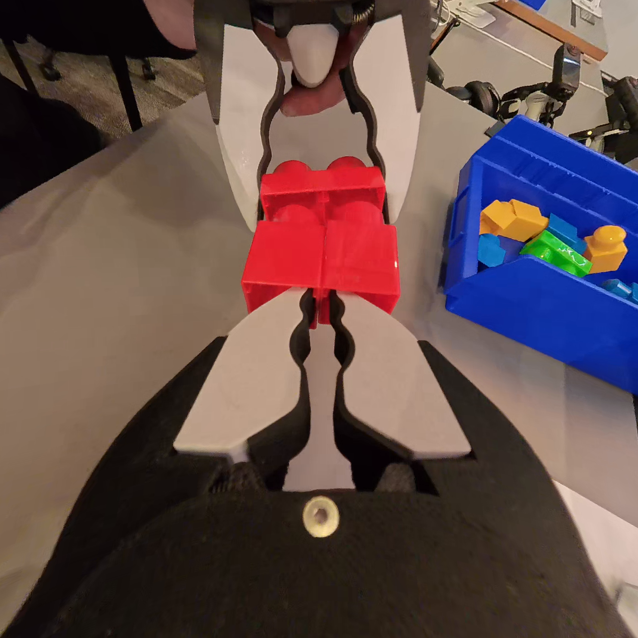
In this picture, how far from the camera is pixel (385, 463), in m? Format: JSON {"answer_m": 0.069}
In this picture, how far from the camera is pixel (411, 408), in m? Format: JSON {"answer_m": 0.074}
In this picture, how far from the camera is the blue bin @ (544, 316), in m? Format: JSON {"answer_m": 0.253}
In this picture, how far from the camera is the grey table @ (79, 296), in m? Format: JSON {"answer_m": 0.216}
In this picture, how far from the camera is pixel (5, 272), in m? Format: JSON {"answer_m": 0.209}
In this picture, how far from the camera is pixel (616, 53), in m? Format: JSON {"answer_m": 3.184}
